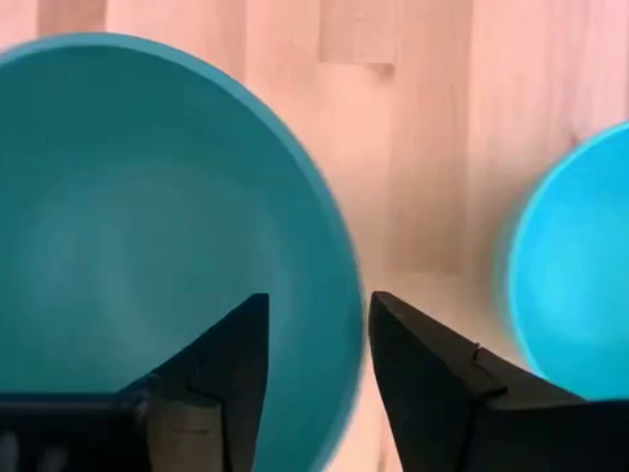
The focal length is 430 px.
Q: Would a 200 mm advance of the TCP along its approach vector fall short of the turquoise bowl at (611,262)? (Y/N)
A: N
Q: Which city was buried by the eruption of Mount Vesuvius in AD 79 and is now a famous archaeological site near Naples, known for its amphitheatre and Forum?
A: The city was Pompeii.
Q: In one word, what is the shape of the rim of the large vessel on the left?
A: Round
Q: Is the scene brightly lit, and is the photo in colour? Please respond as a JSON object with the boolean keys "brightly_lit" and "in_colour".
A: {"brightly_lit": true, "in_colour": true}
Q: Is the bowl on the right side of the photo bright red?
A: No, the bowl on the right is bright blue.
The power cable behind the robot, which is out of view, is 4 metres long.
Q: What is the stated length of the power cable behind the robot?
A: 4 metres
